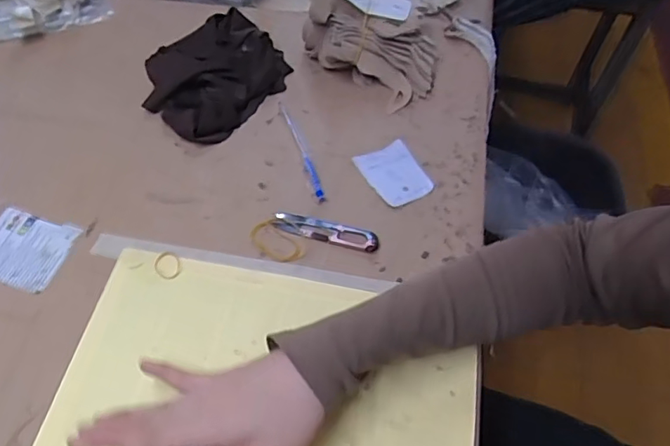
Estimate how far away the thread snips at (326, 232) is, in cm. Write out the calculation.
Edge pixels: (274, 219), (379, 244)
Physical size across the view ≈ 9.9 cm
Size in pixels = √((379 - 274)² + (244 - 219)²) = 108 px
Focal length ≈ 540 px
Distance from the camera = focal length · physical size / size in pixels = 540 · 9.9 / 108 = 49.5 cm
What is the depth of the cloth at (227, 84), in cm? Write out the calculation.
Edge pixels: (164, 122), (269, 34)
Physical size across the view ≈ 15.3 cm
Size in pixels = √((269 - 164)² + (122 - 34)²) = 137 px
Distance from the camera = focal length · physical size / size in pixels = 540 · 15.3 / 137 = 60.3 cm
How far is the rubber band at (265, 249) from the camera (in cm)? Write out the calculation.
Edge pixels: (255, 226), (296, 260)
Physical size across the view ≈ 4.9 cm
Size in pixels = √((296 - 255)² + (260 - 226)²) = 53 px
Distance from the camera = focal length · physical size / size in pixels = 540 · 4.9 / 53 = 49.9 cm
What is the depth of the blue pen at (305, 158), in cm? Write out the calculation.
Edge pixels: (283, 103), (323, 201)
Physical size across the view ≈ 10.8 cm
Size in pixels = √((323 - 283)² + (201 - 103)²) = 106 px
Distance from the camera = focal length · physical size / size in pixels = 540 · 10.8 / 106 = 55.0 cm
